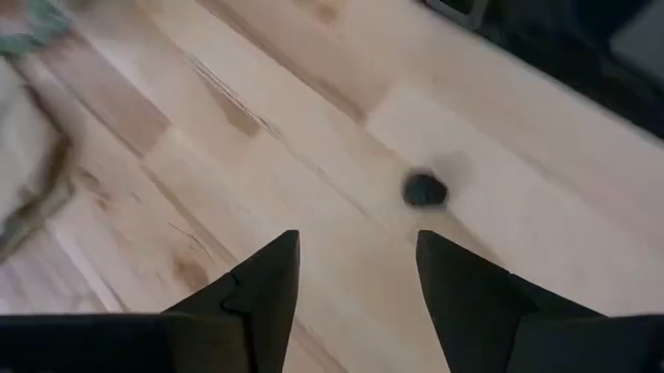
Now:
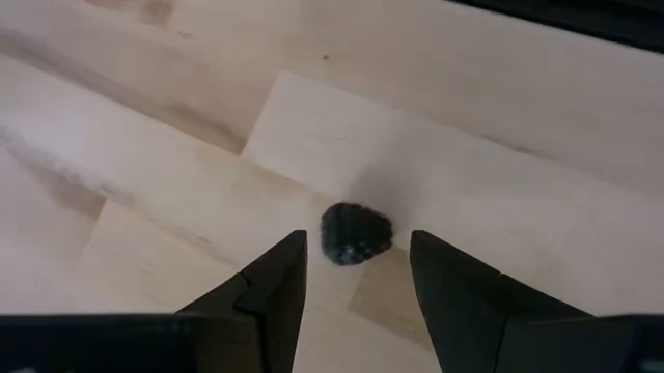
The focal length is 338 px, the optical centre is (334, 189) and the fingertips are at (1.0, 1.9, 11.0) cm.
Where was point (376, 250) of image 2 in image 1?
[436, 201]
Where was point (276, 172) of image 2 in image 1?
[380, 141]
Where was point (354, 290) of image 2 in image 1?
[412, 227]
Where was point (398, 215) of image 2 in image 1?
[453, 189]
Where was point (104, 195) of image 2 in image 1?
[260, 124]
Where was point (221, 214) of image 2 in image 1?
[337, 158]
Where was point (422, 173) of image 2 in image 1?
[475, 168]
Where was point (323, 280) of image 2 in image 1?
[394, 215]
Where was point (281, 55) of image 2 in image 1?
[404, 69]
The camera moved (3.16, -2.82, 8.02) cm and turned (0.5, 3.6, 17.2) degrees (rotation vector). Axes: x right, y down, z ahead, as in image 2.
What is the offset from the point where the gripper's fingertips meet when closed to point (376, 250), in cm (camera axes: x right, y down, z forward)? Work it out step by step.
In image 1: (436, 201)
Lens distortion: small
With the camera's turn undone = (436, 201) rotated by (-0.5, -3.6, -17.2) degrees = (413, 177)
Shift in y = 177 − 250 = -73 px
Pixels from centre = 177 − 189 = -12 px
Depth = (focal length × move down − pixels from centre × move ahead) ÷ shift = (338 × (-2.82) − (-12) × 8.02) ÷ (-73) = (-953.16 − (-96.24)) ÷ (-73) = -856.92 ÷ (-73) = 11.7 cm
Right of the camera = (x − centre x) × depth ÷ focal length = (376 − 334) × 11.7 ÷ 338 = 1.5 cm
Down from the camera = (y − centre y) × depth ÷ focal length = (250 − 189) × 11.7 ÷ 338 = 2.1 cm
Offset = (right, down, depth) − fingertips = (1.5, 2.1, 11.7) − (1.0, 1.9, 11.0) = (0.5, 0.2, 0.7) cm
Would the fingertips close on that exact spot? maybe
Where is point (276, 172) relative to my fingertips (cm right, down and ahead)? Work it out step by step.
In image 1: (380, 141)
Lens distortion: small
With the camera's turn undone = (380, 141) rotated by (-0.5, -3.6, -17.2) degrees = (343, 136)
Shift in x = 343 − 276 = 67 px
Pixels from centre = 343 − 334 = 9 px
Depth = (focal length × move right − pixels from centre × move ahead) ÷ shift = (338 × 3.16 − 9 × 8.02) ÷ 67 = (1068.08 − 72.18) ÷ 67 = 995.9 ÷ 67 = 14.9 cm
Right of the camera = (x − centre x) × depth ÷ focal length = (276 − 334) × 14.9 ÷ 338 = -2.6 cm
Down from the camera = (y − centre y) × depth ÷ focal length = (172 − 189) × 14.9 ÷ 338 = -0.7 cm
Offset = (right, down, depth) − fingertips = (-2.6, -0.7, 14.9) − (1.0, 1.9, 11.0) = (-3.6, -2.6, 3.9) cm
Would the fingertips close on that exact spot? no
